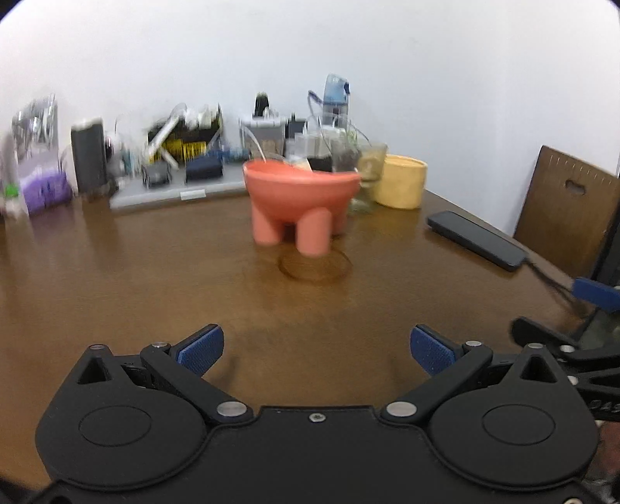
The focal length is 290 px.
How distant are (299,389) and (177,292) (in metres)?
0.152

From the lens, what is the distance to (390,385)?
17.3 cm

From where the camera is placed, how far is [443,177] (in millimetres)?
1054

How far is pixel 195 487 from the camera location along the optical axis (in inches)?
1.47

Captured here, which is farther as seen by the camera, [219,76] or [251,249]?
[219,76]

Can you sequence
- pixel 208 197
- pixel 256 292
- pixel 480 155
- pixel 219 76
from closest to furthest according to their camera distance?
pixel 256 292, pixel 208 197, pixel 219 76, pixel 480 155

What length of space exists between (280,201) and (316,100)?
26.40 inches

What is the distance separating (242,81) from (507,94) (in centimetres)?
112.3

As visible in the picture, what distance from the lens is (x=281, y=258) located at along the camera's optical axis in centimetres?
31.0

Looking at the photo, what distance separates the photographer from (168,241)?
33.6 cm

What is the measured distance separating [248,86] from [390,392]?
0.854 m

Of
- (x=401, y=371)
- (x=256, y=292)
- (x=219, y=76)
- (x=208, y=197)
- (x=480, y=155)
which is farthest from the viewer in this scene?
(x=480, y=155)

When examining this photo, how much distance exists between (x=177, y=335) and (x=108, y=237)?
254mm

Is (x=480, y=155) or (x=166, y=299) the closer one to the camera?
(x=166, y=299)

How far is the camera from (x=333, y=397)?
6.56 inches

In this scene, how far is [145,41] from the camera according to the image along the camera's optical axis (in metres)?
0.532

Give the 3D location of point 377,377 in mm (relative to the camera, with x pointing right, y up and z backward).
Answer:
(43, -77, -180)

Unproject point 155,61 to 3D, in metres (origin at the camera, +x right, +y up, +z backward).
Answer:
(-0.450, 0.577, -0.583)

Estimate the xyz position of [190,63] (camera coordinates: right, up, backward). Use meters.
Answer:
(-0.353, 0.575, -0.625)

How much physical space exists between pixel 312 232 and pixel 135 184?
46.6 cm

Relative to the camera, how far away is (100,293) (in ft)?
0.780

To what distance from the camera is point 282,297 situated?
0.252 m

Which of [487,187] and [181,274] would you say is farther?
[487,187]
